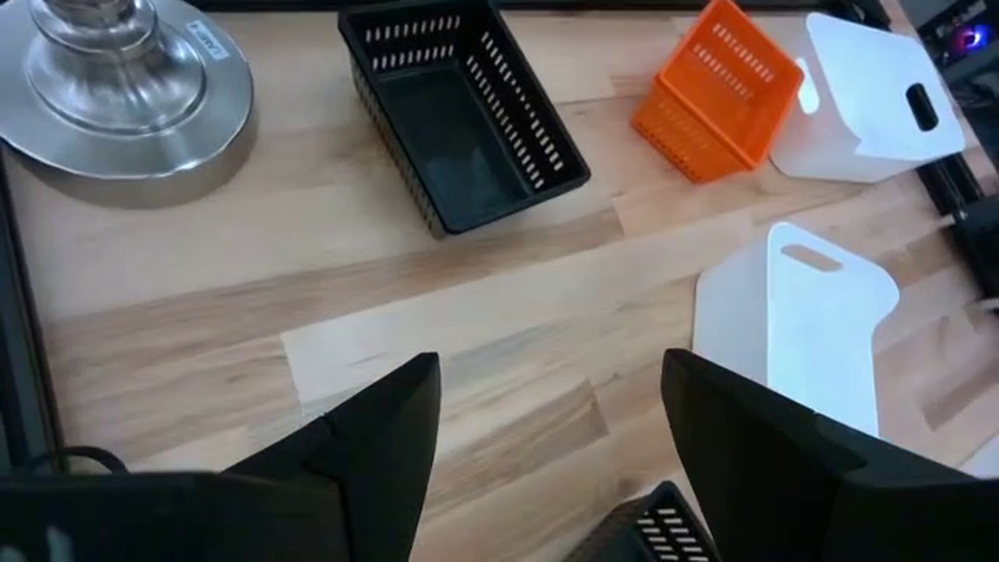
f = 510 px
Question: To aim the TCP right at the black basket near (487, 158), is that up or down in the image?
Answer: up

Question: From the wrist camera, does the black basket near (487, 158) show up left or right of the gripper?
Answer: left

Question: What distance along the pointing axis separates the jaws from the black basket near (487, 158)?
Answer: around 29.5 cm

